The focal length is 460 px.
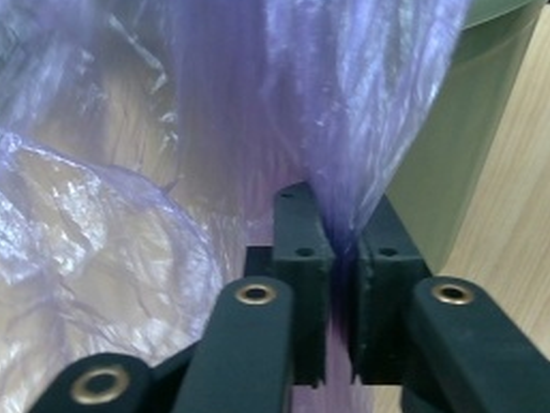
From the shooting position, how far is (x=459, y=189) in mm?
217

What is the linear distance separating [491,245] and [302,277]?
0.837 ft

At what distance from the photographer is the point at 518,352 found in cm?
5.7

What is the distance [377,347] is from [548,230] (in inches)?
10.55

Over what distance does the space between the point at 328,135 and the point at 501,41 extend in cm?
9.0

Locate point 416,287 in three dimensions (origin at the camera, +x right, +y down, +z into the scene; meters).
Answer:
(0.023, 0.013, 0.073)

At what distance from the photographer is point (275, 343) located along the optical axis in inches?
2.40

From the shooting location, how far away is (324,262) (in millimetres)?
78

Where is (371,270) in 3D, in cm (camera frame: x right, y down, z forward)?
(1.6, 1.1, 7.8)

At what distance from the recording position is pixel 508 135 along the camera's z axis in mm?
358

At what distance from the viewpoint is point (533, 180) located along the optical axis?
32.5 centimetres

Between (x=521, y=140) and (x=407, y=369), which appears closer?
(x=407, y=369)

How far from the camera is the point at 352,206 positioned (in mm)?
95

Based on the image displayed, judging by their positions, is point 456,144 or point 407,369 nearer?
point 407,369

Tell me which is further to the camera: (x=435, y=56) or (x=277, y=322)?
(x=435, y=56)

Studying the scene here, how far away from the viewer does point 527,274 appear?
276 mm
